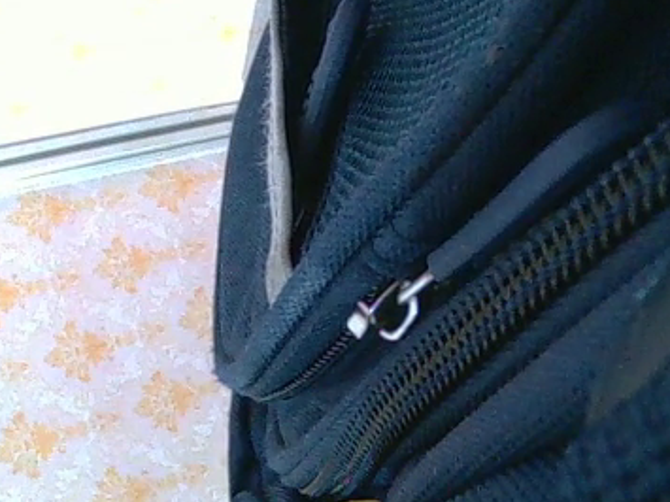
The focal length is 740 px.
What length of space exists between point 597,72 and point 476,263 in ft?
0.09

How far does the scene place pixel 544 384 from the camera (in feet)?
0.26

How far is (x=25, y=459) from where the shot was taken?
67.9 cm

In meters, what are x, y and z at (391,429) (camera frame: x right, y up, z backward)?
(0.008, -0.024, -0.097)

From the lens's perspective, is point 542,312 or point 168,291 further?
point 168,291

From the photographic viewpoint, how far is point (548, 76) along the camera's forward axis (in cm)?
8.2

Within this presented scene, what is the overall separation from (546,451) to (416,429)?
22 millimetres

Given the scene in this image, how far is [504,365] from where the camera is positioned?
0.09 m

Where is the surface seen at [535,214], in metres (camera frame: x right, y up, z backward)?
(0.023, 0.004, -0.083)

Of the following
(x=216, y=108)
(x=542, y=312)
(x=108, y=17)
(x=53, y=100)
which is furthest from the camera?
(x=216, y=108)

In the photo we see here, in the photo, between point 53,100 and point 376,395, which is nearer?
point 376,395

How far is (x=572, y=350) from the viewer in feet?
0.25

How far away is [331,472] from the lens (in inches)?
4.26

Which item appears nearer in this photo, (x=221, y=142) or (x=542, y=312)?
(x=542, y=312)

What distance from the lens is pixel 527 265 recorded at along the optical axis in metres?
0.08

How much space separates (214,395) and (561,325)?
2.218 ft

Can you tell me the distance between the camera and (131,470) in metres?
0.69

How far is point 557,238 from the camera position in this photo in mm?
79

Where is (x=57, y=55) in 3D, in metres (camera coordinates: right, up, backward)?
(-0.226, 0.160, -0.631)

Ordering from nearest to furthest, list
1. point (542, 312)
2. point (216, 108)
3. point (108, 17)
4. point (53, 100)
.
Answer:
1. point (542, 312)
2. point (108, 17)
3. point (53, 100)
4. point (216, 108)

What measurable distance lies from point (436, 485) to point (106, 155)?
0.72 m

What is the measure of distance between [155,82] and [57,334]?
0.836 feet
